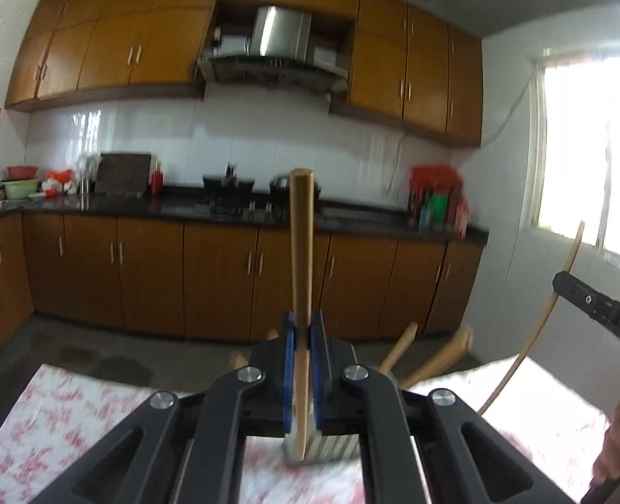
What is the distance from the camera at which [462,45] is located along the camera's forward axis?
1.531 m

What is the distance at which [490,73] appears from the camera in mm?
1553

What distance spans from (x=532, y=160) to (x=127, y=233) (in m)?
2.454

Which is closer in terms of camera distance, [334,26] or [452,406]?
[452,406]

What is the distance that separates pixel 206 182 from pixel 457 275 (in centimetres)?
172.2

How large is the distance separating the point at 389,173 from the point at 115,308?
6.893ft

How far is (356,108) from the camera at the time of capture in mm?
1575

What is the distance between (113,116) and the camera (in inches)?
59.13

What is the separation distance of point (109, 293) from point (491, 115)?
283.5cm

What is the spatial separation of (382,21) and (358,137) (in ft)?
2.986

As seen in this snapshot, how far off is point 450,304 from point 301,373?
6.640ft

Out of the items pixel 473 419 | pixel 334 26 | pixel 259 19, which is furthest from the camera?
pixel 334 26

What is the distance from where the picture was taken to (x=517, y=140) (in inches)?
56.38

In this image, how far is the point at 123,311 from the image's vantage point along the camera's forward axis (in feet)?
4.388

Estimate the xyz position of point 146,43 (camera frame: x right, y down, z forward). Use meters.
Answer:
(-0.954, -1.232, 1.117)

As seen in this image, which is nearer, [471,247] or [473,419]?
[473,419]

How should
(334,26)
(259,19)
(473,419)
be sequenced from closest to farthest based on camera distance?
(473,419)
(259,19)
(334,26)

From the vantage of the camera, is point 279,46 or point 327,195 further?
point 327,195

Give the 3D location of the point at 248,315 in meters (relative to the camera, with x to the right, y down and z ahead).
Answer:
(-0.340, 0.353, 1.517)

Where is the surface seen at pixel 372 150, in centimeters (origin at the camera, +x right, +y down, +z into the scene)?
(47.1, -76.0, 200.2)

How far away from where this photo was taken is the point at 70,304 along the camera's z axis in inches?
48.77

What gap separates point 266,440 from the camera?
0.363m

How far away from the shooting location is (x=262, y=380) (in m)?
0.075
